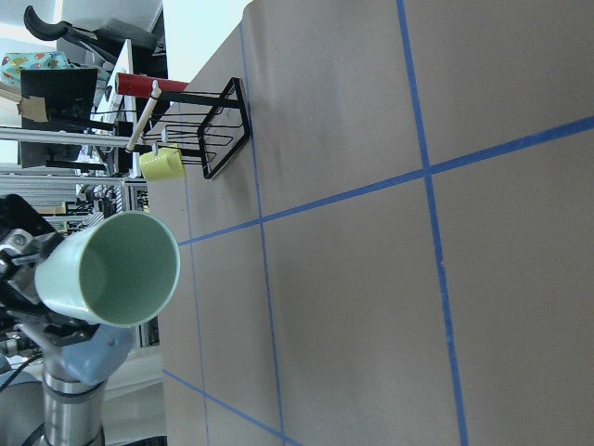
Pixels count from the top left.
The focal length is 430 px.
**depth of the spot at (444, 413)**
47 cm

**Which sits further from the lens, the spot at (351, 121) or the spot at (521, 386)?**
the spot at (351, 121)

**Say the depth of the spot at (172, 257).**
31 cm

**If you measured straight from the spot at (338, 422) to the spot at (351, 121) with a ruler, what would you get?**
44 cm

